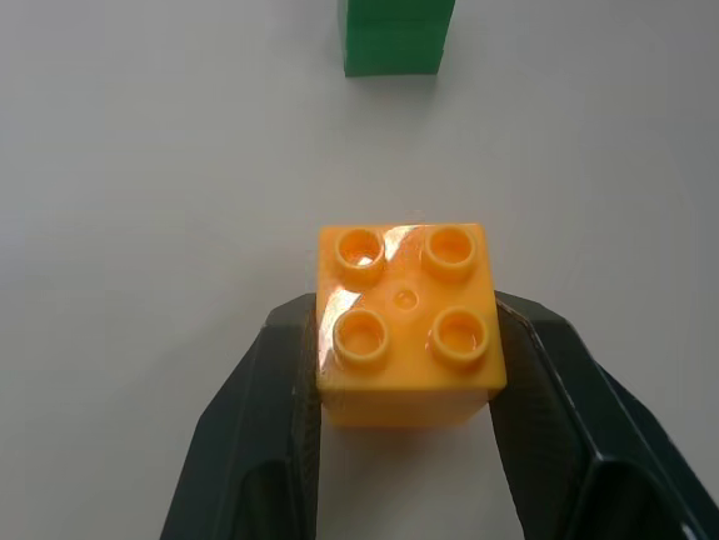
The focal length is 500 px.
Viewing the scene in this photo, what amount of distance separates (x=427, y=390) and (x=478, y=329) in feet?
0.042

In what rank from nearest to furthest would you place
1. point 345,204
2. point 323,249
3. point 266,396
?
1. point 266,396
2. point 323,249
3. point 345,204

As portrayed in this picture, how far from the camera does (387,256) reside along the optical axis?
9.0cm

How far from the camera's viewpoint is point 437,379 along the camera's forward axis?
0.080m

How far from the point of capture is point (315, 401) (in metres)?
0.081

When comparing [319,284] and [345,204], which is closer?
[319,284]

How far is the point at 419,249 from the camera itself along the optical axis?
91 millimetres

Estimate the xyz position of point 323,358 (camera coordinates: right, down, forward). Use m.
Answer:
(-0.006, 0.015, 0.081)

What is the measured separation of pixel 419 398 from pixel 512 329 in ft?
0.063

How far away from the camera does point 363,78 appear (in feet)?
0.511

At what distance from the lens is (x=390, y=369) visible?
0.080 m

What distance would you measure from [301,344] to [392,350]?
1.5cm

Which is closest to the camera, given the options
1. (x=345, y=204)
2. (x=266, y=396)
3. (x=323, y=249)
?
(x=266, y=396)

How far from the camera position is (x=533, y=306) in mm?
86

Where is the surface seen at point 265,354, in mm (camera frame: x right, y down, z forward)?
(-14, 13, 74)

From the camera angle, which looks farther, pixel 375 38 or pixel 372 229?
pixel 375 38

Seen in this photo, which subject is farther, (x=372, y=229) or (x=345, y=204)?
(x=345, y=204)

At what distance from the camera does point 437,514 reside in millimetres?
90

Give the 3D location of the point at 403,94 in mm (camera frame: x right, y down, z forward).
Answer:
(13, -54, 153)

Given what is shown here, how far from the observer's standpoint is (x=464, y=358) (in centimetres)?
7.7

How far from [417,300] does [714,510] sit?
4.8 cm
